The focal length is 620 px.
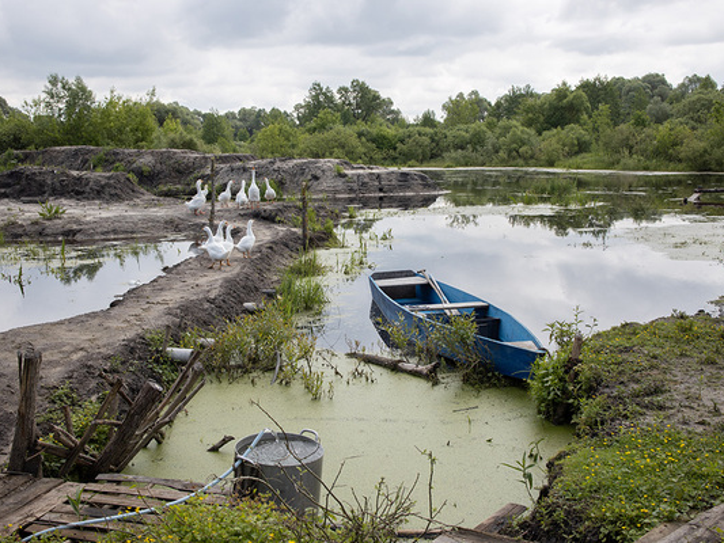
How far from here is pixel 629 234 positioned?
19.5 metres

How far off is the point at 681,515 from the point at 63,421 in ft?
17.2

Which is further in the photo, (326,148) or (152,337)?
(326,148)

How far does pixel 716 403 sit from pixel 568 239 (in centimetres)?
1368

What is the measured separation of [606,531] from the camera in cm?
404

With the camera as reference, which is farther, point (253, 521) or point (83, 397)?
point (83, 397)

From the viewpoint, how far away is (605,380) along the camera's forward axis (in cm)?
655

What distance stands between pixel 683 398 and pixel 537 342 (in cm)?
198

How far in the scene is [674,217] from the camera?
2283cm

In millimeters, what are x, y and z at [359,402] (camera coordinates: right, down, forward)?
(-33, 1572, 7406)

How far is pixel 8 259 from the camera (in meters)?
16.0

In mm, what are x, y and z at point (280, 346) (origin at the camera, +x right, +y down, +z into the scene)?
(-1111, 1027, 8403)

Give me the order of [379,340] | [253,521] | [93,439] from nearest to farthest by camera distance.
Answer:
[253,521]
[93,439]
[379,340]

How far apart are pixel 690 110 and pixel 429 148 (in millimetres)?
26688

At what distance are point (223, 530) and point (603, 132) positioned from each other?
205 ft

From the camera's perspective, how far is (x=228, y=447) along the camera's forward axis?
628 cm

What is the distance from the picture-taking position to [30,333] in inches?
320

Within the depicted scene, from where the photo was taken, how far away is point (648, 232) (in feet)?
64.4

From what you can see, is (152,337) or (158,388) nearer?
(158,388)

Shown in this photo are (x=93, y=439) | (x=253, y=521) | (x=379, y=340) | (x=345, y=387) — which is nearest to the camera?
(x=253, y=521)

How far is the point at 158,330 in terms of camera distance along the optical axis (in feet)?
27.3

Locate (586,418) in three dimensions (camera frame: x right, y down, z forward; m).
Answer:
(2.17, 1.43, 6.01)

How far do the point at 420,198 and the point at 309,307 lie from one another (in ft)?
76.2
